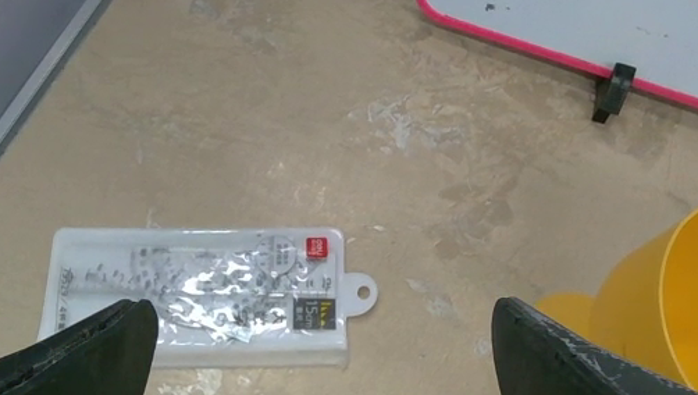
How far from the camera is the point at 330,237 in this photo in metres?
0.366

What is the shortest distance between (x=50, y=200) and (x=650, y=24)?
38.6 cm

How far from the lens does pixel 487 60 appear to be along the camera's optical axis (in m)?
0.419

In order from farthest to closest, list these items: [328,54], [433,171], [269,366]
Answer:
[328,54]
[433,171]
[269,366]

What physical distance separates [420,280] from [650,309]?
0.172 metres

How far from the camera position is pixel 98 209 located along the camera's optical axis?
36.8 centimetres

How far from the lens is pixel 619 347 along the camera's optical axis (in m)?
0.224

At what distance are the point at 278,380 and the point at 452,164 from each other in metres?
0.173

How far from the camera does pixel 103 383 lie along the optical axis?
0.116m

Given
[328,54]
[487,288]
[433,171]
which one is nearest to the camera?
[487,288]

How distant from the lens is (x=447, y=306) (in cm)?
35.8

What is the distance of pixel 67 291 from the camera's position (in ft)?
1.139

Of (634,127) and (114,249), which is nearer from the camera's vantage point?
(114,249)

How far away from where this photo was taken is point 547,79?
416 mm

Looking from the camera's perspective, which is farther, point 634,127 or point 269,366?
point 634,127

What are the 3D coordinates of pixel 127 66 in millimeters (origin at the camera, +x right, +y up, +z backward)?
(-149, 88, -403)

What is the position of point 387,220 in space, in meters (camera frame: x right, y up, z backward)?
(0.024, -0.015, -0.375)

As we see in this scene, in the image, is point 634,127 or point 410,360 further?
point 634,127

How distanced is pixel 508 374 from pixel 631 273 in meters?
0.113

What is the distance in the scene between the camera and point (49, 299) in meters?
0.345

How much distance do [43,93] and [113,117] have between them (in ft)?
0.191

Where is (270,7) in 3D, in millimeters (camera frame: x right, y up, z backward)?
(-55, 134, -425)

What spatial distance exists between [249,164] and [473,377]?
18.9cm
